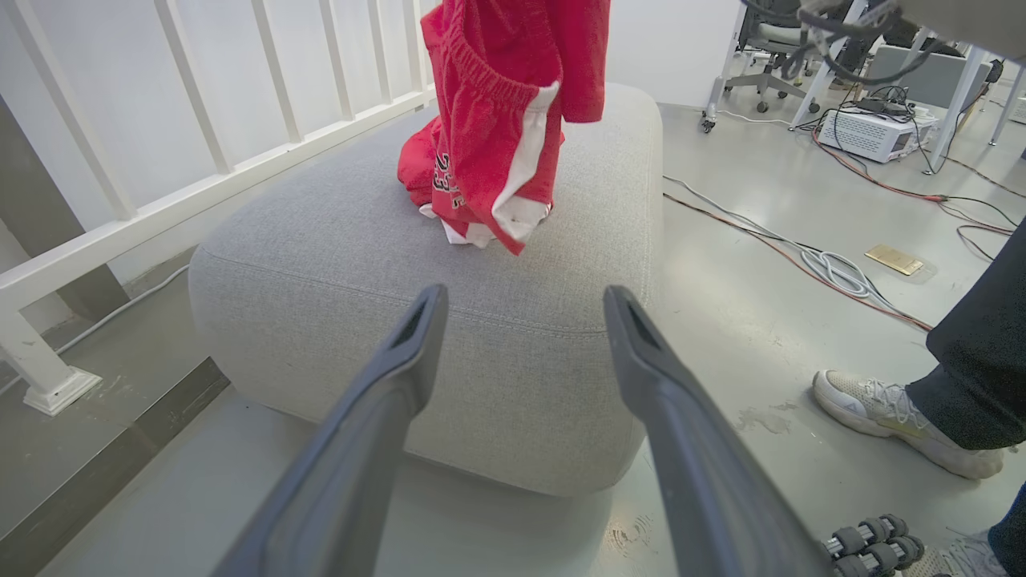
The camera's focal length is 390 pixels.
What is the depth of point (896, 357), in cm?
76.1
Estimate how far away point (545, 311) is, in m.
0.35
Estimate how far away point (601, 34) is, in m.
0.24
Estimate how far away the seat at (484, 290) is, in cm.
42.2
